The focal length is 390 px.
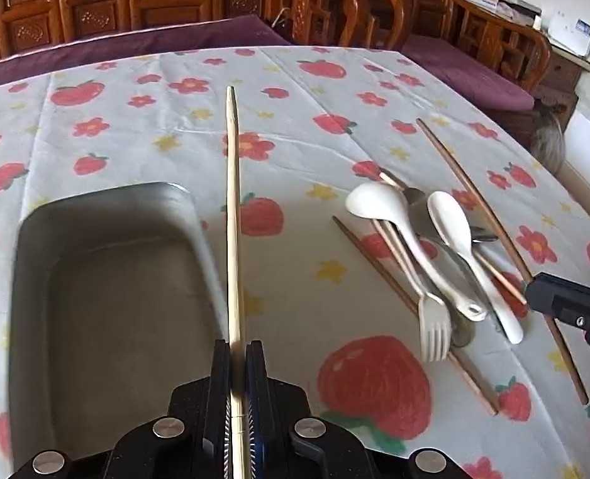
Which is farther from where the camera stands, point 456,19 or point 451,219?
point 456,19

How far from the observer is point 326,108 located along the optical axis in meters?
0.485

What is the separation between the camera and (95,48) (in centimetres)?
87.2

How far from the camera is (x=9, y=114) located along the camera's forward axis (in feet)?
1.318

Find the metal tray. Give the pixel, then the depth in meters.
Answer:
[107, 306], 0.238 meters

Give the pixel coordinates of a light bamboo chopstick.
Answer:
(233, 218)

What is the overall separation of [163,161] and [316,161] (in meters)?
0.154

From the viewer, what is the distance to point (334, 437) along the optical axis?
0.248 ft

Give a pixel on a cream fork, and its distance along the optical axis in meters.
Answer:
(434, 325), 0.253 meters

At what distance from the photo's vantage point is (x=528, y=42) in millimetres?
1095

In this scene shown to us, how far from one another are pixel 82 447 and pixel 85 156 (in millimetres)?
291

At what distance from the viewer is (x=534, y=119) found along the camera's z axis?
112.7 cm

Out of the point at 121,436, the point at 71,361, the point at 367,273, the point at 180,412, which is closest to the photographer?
the point at 180,412

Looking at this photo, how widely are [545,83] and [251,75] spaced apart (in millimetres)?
1379

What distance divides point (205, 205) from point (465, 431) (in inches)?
10.56

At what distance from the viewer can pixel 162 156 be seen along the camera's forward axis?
0.364 m

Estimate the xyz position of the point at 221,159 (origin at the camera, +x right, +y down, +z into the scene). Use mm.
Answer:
(-71, -80, 373)

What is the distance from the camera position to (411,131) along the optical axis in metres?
0.483

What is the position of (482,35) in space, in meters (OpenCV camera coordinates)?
(0.764, -0.794, 1.241)

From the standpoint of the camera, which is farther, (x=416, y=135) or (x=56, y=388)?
(x=416, y=135)
